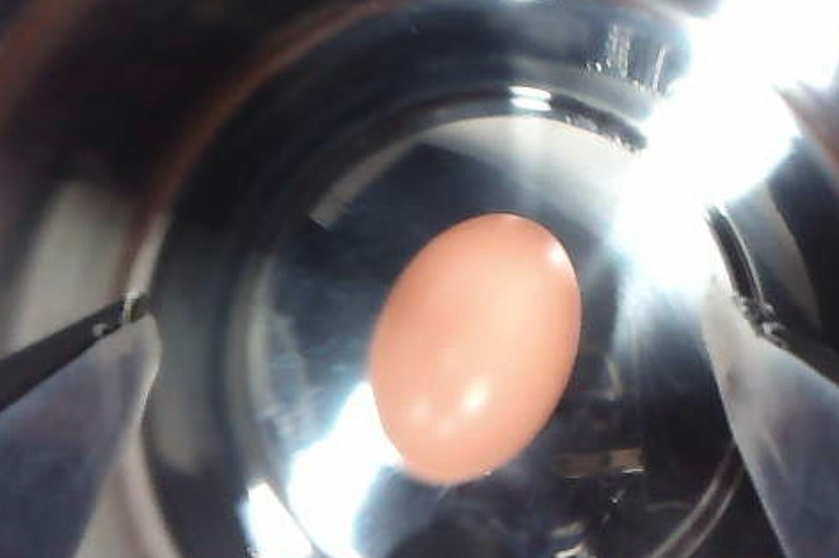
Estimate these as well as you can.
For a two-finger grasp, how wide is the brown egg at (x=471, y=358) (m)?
0.040 m.
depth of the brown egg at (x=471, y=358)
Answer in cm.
15.5 cm.
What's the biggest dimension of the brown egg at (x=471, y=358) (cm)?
5.7 cm.
